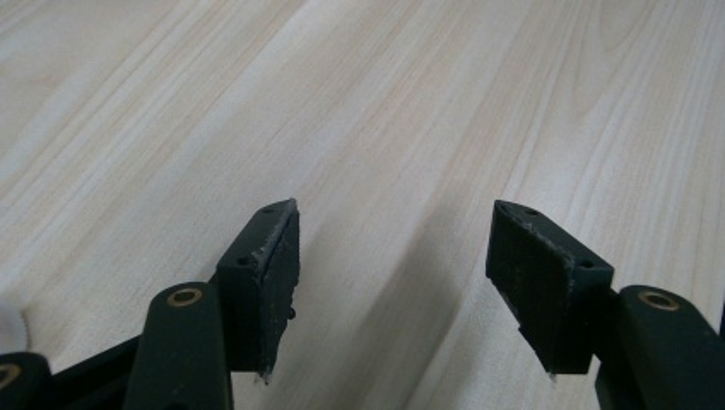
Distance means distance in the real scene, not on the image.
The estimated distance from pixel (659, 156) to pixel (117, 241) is 7.8 inches.
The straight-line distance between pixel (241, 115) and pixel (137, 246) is 2.2 inches.
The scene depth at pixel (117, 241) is 4.5 inches.
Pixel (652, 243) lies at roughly 5.3 inches from the camera.
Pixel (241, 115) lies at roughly 5.2 inches from the camera.
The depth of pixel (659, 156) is 5.8 inches.
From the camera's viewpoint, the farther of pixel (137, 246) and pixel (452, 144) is pixel (452, 144).
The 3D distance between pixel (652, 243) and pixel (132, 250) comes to 7.0 inches.
